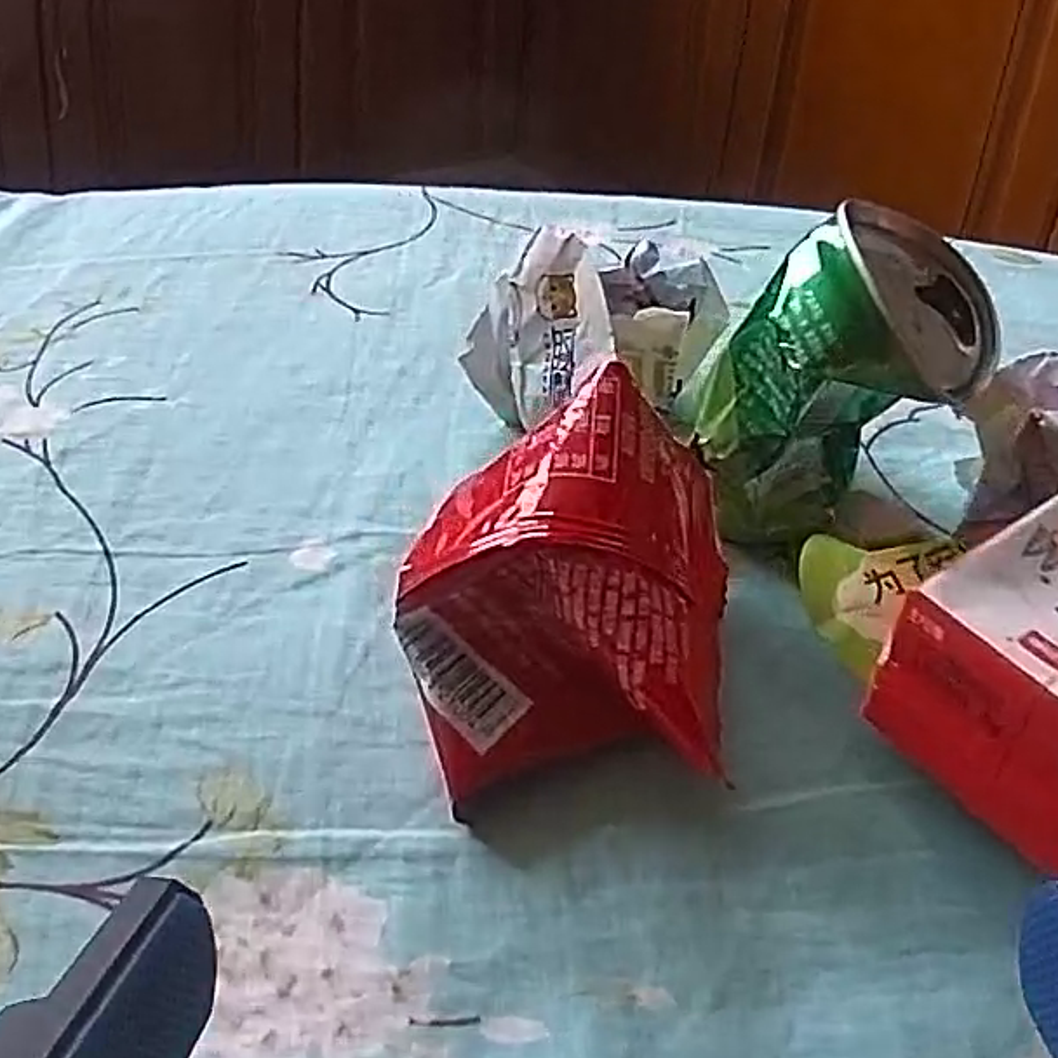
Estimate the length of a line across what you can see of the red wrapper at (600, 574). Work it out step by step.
Physical size ≈ 6.2 cm
Edge pixels: (397, 599), (722, 560)
Size in the image = √((722 − 397)² + (599 − 560)²) = 327 px
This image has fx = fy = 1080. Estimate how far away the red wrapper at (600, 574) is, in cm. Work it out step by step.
Depth = focal length × physical size ÷ size in the image = 1080 × 6.2 ÷ 327 = 20.5 cm
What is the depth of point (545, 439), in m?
0.205
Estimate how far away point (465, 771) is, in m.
0.194
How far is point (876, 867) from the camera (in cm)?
20.2
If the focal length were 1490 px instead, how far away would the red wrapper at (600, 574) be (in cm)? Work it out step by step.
Depth = focal length × physical size ÷ size in the image = 1490 × 6.2 ÷ 327 = 28.3 cm
